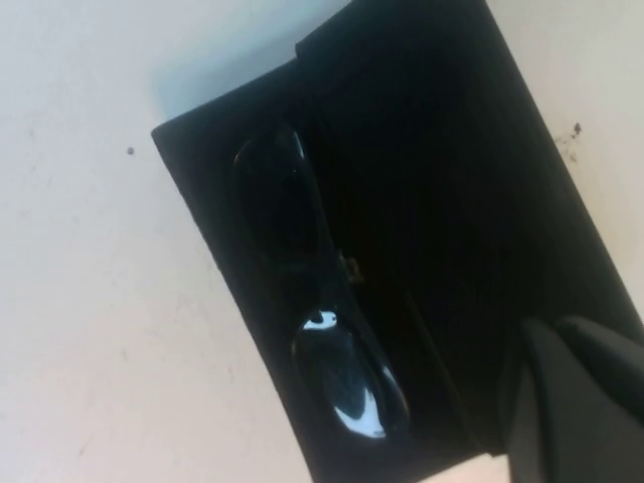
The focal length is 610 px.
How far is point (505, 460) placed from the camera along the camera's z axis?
262mm

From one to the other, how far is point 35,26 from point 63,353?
14.7cm

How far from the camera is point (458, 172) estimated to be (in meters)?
0.215

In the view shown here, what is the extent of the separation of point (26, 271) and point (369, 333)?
6.16 inches

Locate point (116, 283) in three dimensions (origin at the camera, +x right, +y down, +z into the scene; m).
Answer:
(-0.090, 0.013, 0.270)

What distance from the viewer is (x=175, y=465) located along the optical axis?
0.876ft

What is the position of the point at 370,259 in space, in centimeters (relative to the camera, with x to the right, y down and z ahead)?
(1.9, 0.2, 23.2)

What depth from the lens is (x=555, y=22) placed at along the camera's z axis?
270 mm

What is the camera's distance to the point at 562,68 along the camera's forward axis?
0.270 metres

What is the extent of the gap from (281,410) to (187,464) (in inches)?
1.86

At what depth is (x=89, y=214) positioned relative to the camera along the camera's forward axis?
272mm

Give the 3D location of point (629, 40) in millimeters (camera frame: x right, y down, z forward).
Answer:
(135, -93, 268)

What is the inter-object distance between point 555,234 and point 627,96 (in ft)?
0.346

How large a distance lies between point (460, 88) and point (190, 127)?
0.102 m

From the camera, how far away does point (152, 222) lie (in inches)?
10.60

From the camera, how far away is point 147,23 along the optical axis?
0.272 meters

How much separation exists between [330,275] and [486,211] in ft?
0.203

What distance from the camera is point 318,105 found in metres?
0.232
